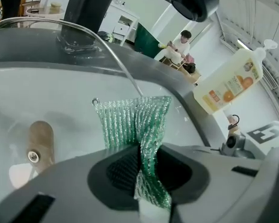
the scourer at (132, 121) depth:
10 cm
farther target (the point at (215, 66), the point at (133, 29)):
The point at (215, 66)
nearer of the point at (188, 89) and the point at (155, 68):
The point at (155, 68)
